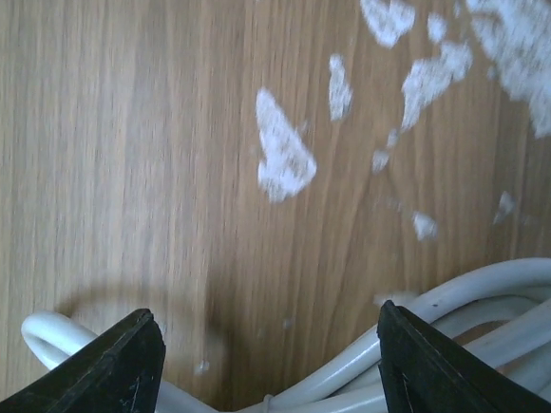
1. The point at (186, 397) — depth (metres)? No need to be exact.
Close to 0.11 m.
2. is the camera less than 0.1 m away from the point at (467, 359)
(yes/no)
Yes.
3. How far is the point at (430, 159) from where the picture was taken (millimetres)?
It's roughly 116 mm from the lens.
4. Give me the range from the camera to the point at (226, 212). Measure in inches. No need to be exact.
It's 5 in away.
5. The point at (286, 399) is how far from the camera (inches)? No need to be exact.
About 5 in from the camera.
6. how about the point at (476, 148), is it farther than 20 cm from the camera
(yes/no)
No.
